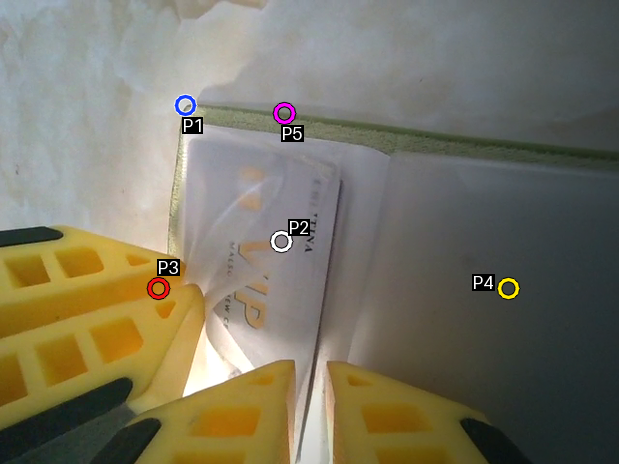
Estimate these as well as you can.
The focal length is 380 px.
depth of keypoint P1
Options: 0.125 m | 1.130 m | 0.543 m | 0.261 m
0.125 m
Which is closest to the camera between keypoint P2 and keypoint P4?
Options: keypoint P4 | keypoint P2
keypoint P4
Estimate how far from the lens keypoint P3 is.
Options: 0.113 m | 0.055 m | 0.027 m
0.113 m
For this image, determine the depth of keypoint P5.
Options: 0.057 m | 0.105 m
0.105 m
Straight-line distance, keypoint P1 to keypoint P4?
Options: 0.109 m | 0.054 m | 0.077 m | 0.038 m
0.109 m
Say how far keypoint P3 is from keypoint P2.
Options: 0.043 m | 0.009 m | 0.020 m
0.043 m
